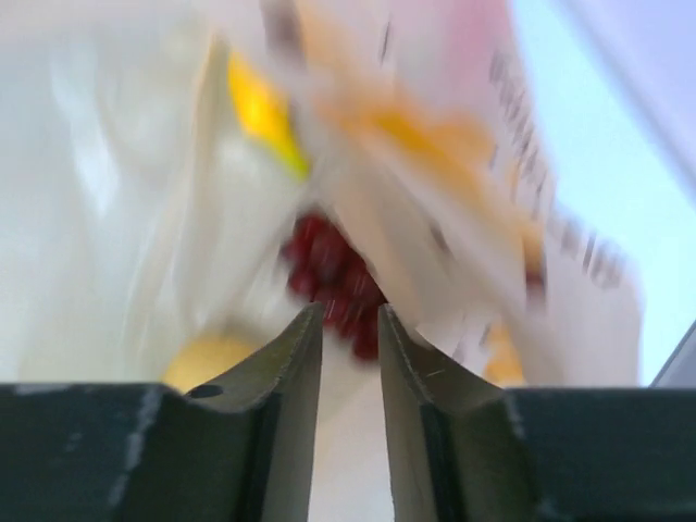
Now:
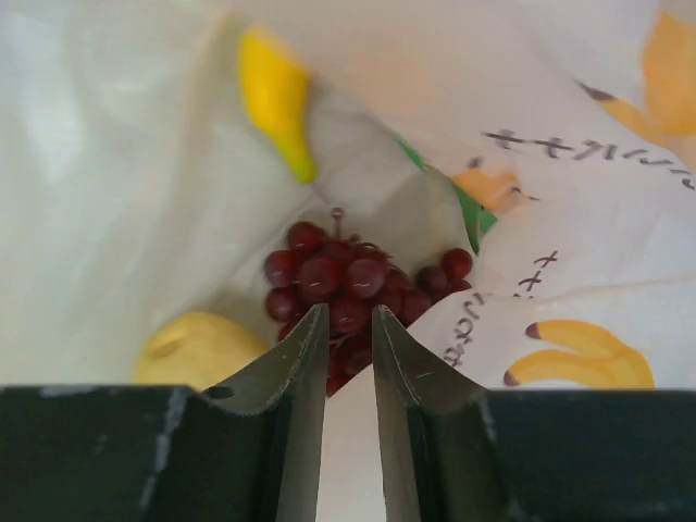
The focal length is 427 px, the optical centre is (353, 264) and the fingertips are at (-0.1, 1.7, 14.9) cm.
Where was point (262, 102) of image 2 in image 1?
[253, 112]
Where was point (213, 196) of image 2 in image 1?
[223, 212]
